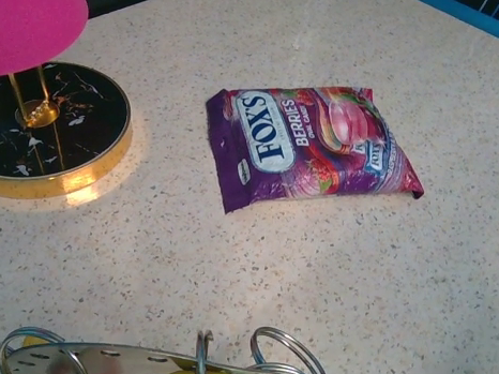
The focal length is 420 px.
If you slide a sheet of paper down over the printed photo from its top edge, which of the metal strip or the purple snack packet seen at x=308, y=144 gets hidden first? the purple snack packet
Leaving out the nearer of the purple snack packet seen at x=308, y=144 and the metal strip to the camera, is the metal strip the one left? no
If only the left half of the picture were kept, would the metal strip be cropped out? no
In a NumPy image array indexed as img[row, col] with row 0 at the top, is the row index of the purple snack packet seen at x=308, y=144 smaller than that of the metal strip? yes
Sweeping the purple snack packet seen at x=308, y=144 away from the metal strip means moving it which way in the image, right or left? right
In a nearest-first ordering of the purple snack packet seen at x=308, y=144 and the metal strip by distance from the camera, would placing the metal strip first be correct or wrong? correct
